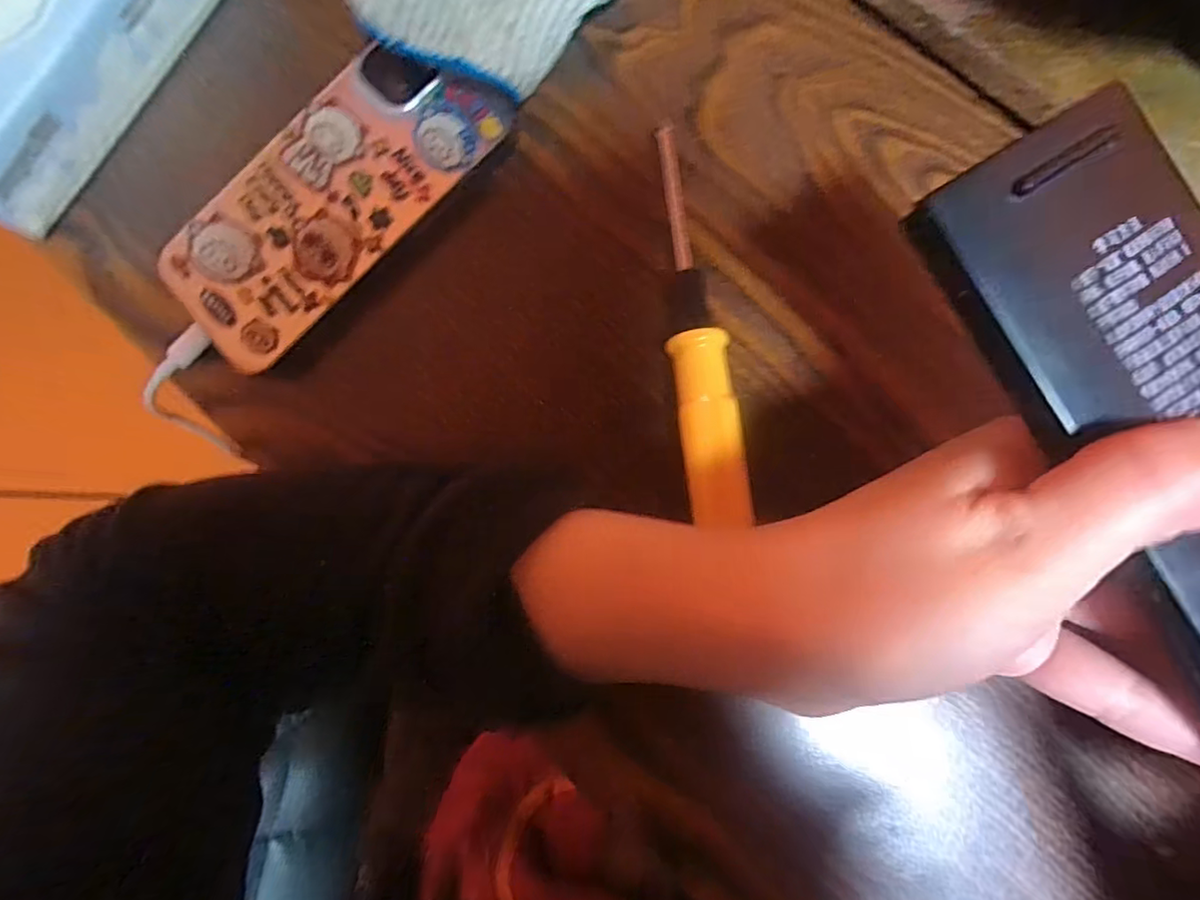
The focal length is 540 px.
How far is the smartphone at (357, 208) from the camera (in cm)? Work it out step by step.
Edges: (205, 338), (467, 79)
Actual size parallel to the image plane ~ 14.4 cm
Size in pixels = sqrt((467 - 205)**2 + (338 - 79)**2) = 368 px
Depth = focal length * actual size / size in pixels = 540 * 14.4 / 368 = 21.1 cm
